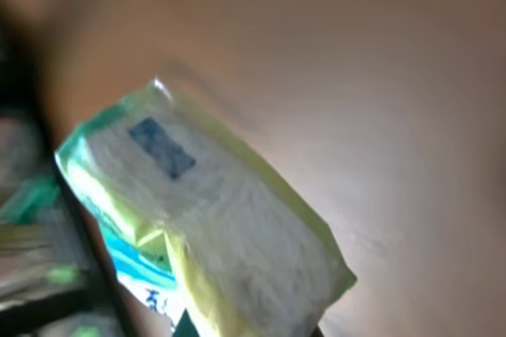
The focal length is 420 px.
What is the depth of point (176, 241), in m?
0.075
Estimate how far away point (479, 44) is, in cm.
18.6
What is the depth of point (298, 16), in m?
0.239
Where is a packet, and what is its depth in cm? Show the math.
Position in the image: (211, 238)
Edge pixels: (167, 267), (277, 174)
Span in pixels = √((277 - 167)² + (267 - 174)²) = 144 px
Actual span ≈ 2.8 cm
Distance = focal length · actual span / span in pixels = 420 · 2.8 / 144 = 8.2 cm
